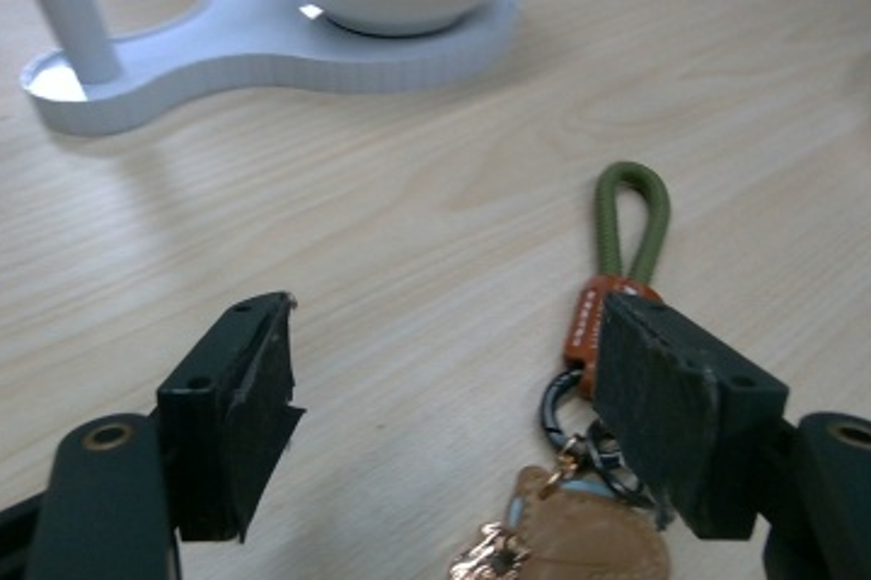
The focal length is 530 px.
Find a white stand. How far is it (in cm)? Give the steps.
Pixel: (100, 85)
Edges: (25, 67), (482, 67)
Size in pixels = 482 - 25 = 457 px
Actual size ≈ 20.4 cm
Distance from the camera = focal length * actual size / size in pixels = 530 * 20.4 / 457 = 23.7 cm
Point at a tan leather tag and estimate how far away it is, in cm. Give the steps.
Pixel: (591, 540)
Edges: (518, 523), (649, 523)
Size in pixels = 649 - 518 = 131 px
Actual size ≈ 2.8 cm
Distance from the camera = focal length * actual size / size in pixels = 530 * 2.8 / 131 = 11.3 cm
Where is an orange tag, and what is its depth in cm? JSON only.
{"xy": [584, 332], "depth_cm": 14.4}
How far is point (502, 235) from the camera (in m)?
0.18
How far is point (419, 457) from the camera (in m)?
0.13
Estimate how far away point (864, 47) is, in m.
0.28
